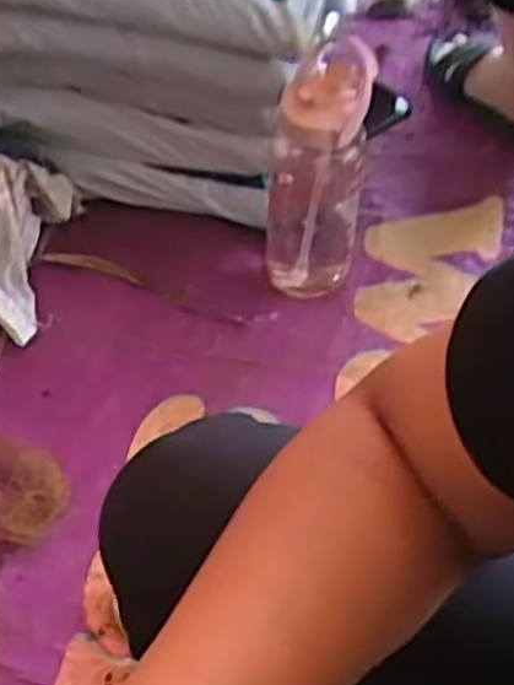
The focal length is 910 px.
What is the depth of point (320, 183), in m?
1.016
